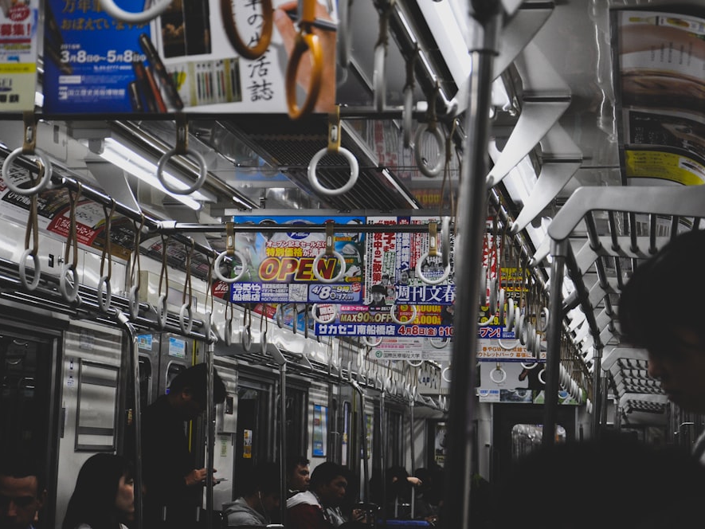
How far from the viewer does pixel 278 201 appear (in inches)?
338

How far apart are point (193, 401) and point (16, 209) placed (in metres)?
1.81

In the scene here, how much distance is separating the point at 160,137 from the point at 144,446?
2.07 metres

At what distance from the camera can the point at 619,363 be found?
870cm

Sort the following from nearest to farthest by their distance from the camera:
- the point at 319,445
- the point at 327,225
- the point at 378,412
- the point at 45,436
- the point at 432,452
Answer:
the point at 327,225 < the point at 45,436 < the point at 319,445 < the point at 378,412 < the point at 432,452

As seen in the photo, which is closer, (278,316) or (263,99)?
(263,99)

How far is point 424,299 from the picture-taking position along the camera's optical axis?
795 centimetres

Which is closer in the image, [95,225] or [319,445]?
[95,225]

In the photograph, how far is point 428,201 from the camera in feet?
25.1

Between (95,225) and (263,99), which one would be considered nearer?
(263,99)

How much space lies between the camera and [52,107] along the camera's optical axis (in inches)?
117

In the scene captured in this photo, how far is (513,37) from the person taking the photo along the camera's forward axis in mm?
3314

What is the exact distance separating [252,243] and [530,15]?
4614 mm

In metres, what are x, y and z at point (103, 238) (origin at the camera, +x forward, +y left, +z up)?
(8.26, 2.07, 0.22)

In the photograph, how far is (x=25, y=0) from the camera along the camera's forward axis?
3.08 m

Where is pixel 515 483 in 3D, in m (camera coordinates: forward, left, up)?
(0.95, -0.16, -0.21)

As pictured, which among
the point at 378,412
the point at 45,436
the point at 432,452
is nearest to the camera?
the point at 45,436

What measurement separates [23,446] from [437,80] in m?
5.09

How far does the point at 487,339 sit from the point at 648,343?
960 cm

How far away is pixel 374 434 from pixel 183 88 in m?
17.3

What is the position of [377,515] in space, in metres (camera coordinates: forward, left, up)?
(11.48, -0.29, -2.91)

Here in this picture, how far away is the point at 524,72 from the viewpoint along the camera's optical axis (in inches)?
178

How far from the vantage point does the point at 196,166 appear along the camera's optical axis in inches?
288
